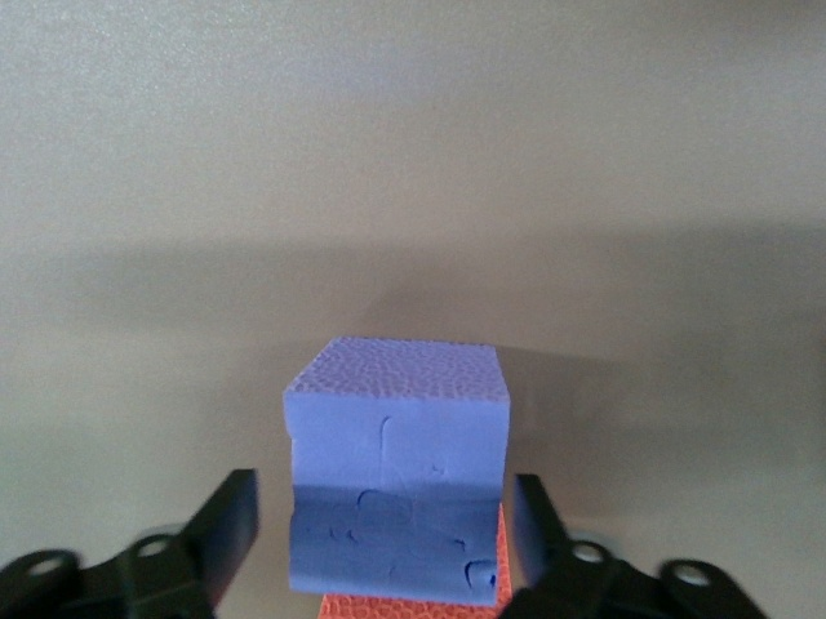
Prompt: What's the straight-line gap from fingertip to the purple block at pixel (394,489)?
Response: Right now, the purple block at pixel (394,489) is 4.7 cm from the gripper tips.

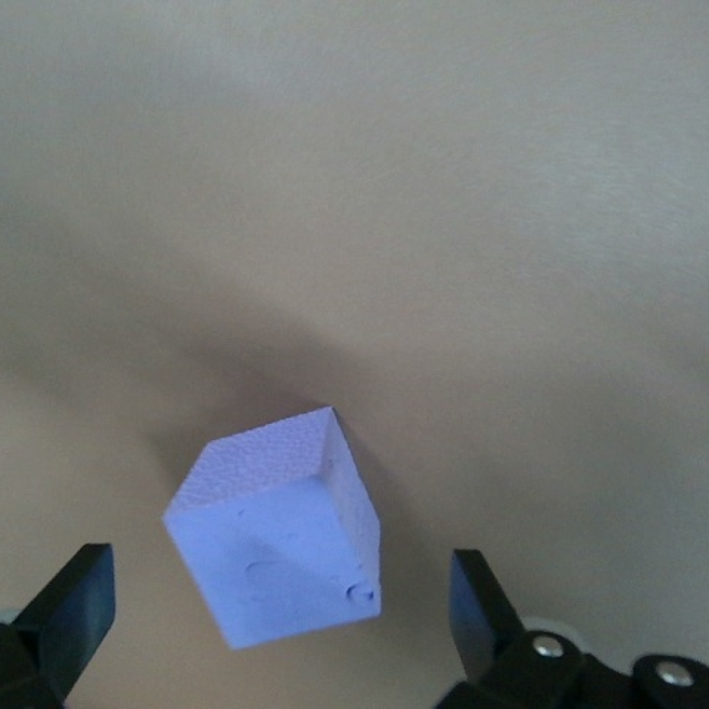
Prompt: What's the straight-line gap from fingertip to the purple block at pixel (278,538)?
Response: Right now, the purple block at pixel (278,538) is 2.9 cm from the gripper tips.

